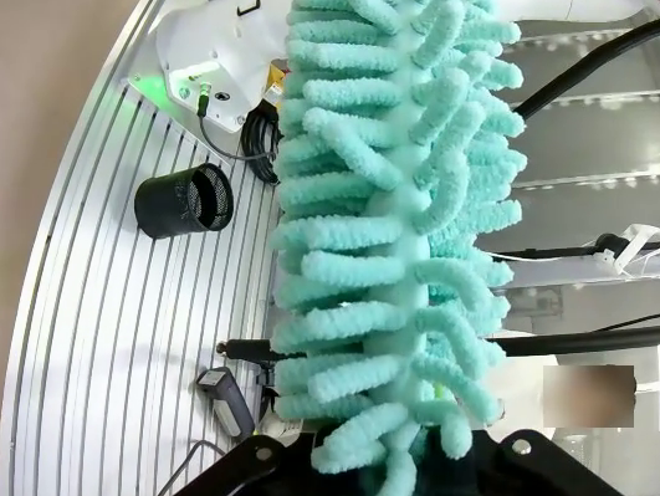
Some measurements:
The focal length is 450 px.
Operator: how far is it the surface at (x=178, y=77) to the surface at (x=419, y=305)
Measure in meters. No need to be exact.
Robot: approx 0.57 m
Operator: How far back from the lens is the surface at (x=11, y=174)? Measure in meters. No need to be exact.
Robot: Somewhere near 0.25 m.
Operator: Camera-to-surface at (x=9, y=246) range? Measure in meters. No need to be exact.
Robot: Close to 0.25 m.
Operator: what depth is the surface at (x=638, y=376) at
Measure in meters. No need to be exact.
Robot: About 1.84 m.
Operator: Do you think the surface at (x=178, y=77) or the surface at (x=638, y=464) is closer to the camera?
Robot: That's the surface at (x=178, y=77).
Operator: Range to the surface at (x=290, y=490)? Measure in meters. No need to be exact.
Robot: The surface at (x=290, y=490) sits about 0.09 m away.
